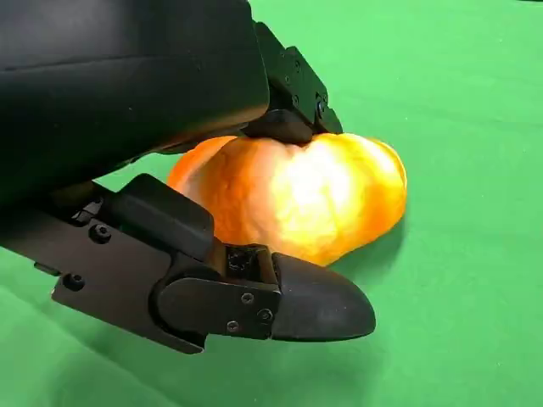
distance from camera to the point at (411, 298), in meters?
0.143 meters

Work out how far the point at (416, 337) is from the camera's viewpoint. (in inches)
5.2 inches

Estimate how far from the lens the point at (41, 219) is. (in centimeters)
7.0 centimeters

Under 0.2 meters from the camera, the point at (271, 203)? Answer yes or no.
yes

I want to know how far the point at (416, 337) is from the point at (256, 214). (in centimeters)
8.1 centimeters

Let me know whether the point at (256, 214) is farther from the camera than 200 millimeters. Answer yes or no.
no

